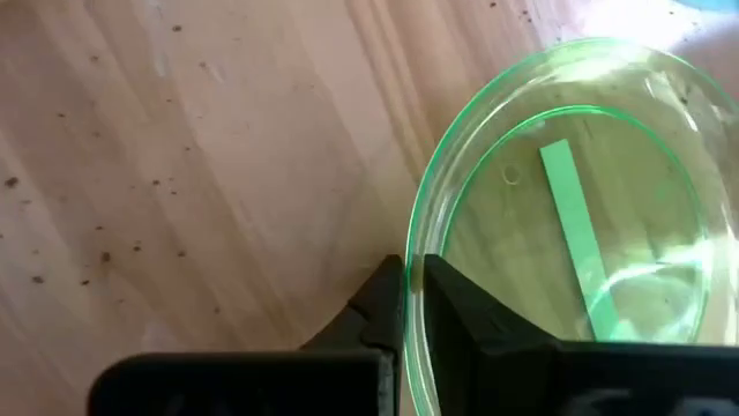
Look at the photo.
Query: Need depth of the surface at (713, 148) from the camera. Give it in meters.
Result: 0.159 m
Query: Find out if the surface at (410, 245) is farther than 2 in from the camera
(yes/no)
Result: yes
